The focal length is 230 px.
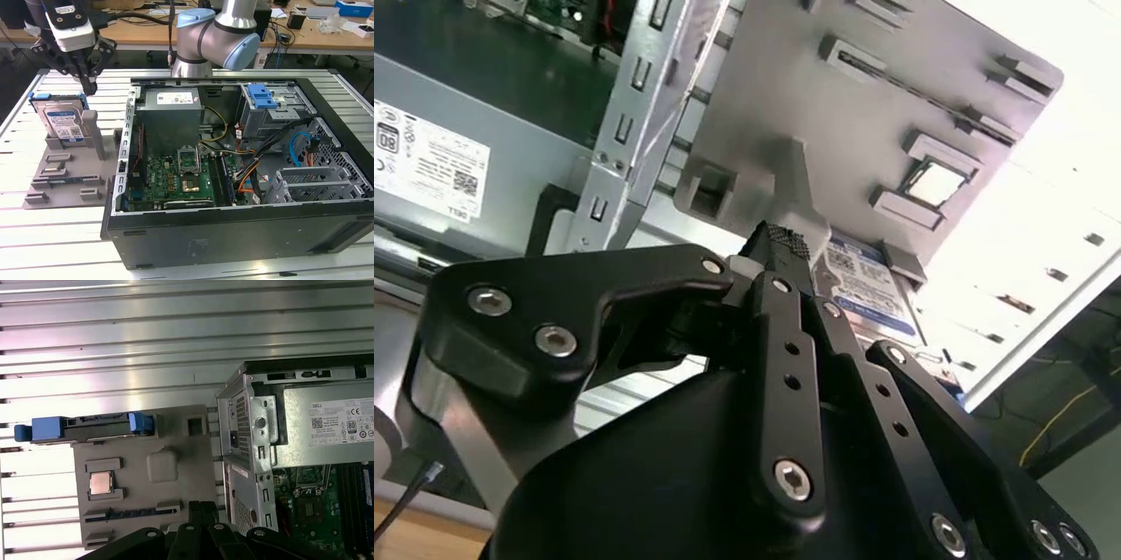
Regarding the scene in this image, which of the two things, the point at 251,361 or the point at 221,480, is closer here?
the point at 251,361

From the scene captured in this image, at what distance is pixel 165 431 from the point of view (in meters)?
0.370

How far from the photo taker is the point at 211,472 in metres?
0.370

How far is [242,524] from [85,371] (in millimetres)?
329

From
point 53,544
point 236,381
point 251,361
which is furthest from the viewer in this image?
point 53,544

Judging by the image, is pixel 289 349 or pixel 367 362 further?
pixel 289 349

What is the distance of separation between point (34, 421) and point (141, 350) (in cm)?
21.7

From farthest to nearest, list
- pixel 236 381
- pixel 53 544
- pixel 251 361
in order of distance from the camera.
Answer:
pixel 53 544 → pixel 236 381 → pixel 251 361

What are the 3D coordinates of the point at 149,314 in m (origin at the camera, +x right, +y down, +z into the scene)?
(-0.061, -0.181, 0.387)

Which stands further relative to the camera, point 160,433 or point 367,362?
point 160,433

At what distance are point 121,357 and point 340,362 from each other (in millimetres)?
307

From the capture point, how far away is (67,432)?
0.722 ft

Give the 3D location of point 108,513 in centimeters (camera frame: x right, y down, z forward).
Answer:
(-11.7, 13.8, 35.1)

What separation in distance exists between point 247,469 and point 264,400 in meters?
0.071

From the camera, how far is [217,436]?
37.7 centimetres

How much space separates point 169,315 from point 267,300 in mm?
169

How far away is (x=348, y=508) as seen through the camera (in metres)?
0.357

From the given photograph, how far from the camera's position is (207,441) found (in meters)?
0.373

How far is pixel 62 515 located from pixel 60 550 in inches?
2.22

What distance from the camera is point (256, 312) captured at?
39.2 cm

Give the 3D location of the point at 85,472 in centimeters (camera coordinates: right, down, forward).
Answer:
(-15.8, 7.8, 36.2)

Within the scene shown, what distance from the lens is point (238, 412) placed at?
0.307m

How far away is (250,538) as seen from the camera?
0.109 meters
